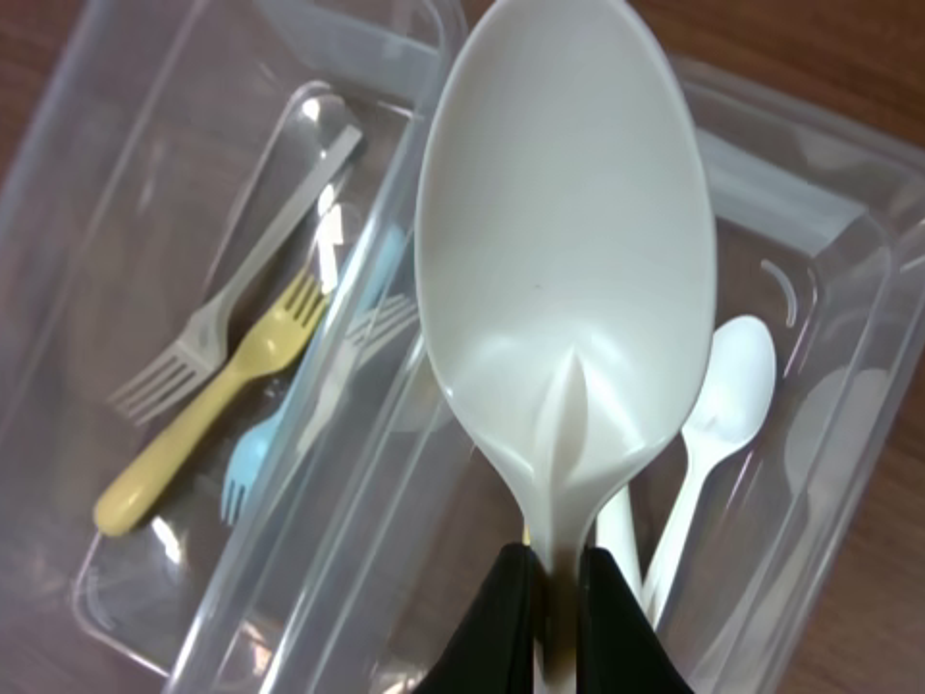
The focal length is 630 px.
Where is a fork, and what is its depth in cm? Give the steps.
Location: (276, 340)
Opposite edges: (103, 533), (320, 290)
Apparent size = sqrt((320 - 103)^2 + (533 - 290)^2) = 326 px
True size ≈ 15.2 cm
Distance from the camera = focal length * true size / apparent size = 630 * 15.2 / 326 = 29.4 cm
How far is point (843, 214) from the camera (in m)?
0.215
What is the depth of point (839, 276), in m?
0.274
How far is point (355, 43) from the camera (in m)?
0.278
